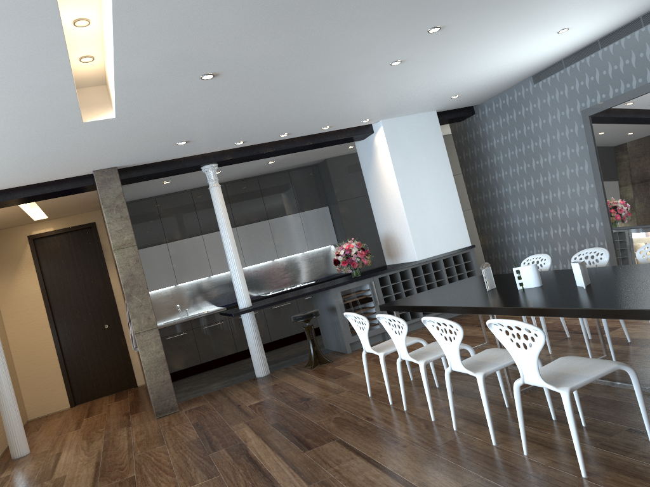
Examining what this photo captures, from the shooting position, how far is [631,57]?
6.23m

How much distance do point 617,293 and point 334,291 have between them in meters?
4.48

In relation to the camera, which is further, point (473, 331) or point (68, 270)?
point (68, 270)

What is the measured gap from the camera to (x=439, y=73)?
20.5 feet

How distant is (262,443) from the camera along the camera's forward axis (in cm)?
465

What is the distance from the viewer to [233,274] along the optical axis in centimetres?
747

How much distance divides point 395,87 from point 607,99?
252 centimetres

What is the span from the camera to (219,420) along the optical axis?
5.77 m

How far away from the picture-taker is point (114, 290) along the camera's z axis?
9.27m

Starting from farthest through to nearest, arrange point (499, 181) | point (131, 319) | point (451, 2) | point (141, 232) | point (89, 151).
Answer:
point (141, 232), point (499, 181), point (131, 319), point (89, 151), point (451, 2)

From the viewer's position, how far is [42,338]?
885 cm

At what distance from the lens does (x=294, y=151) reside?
26.6ft

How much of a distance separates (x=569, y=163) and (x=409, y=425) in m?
4.76

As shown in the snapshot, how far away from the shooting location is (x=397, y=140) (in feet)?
26.3

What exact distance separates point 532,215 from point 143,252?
6.12m

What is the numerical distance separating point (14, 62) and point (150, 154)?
3.11 metres

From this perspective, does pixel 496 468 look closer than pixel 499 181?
Yes

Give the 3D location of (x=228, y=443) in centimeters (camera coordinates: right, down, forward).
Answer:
(-84, 174, 489)

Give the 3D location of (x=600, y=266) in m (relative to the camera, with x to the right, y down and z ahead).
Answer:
(2.40, 0.20, 4.92)

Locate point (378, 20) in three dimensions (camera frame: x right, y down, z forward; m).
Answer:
(0.40, -1.68, 4.24)

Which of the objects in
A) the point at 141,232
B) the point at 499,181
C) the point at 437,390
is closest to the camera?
the point at 437,390

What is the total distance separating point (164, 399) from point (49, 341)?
3.36 metres

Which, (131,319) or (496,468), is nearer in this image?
(496,468)
